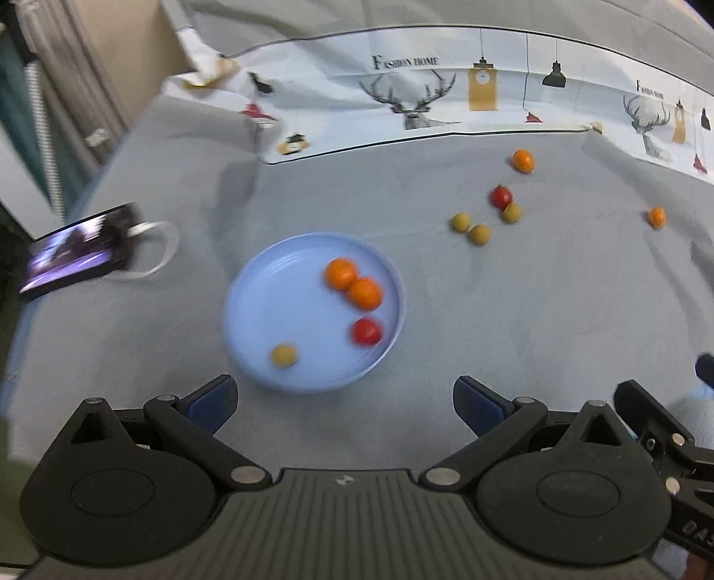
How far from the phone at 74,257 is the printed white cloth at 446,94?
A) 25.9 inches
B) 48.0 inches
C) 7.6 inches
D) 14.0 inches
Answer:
A
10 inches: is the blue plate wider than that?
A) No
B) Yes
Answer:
A
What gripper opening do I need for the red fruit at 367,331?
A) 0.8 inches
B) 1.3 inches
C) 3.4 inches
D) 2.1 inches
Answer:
B
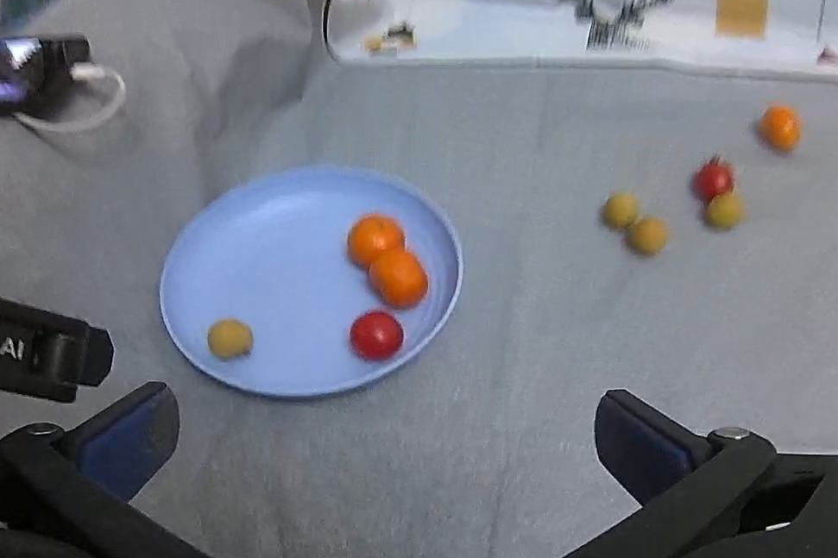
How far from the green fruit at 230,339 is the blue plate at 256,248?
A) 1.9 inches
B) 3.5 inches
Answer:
B
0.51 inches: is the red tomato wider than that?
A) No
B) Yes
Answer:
B
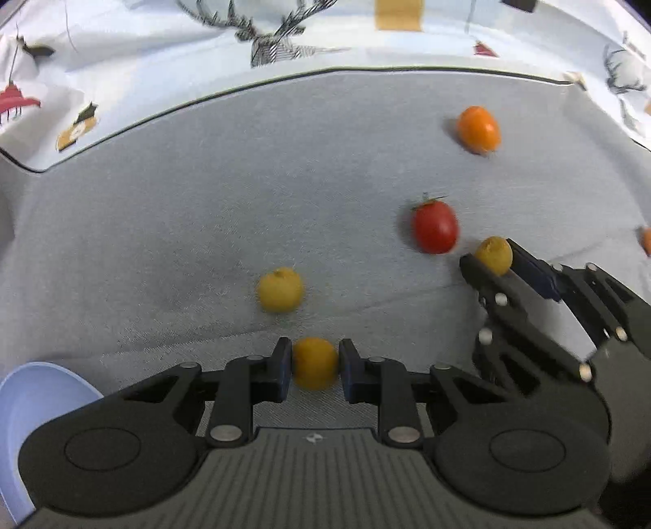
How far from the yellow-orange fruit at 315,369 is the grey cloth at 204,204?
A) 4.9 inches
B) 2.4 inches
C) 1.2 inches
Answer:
A
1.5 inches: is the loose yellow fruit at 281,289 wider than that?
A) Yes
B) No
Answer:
B
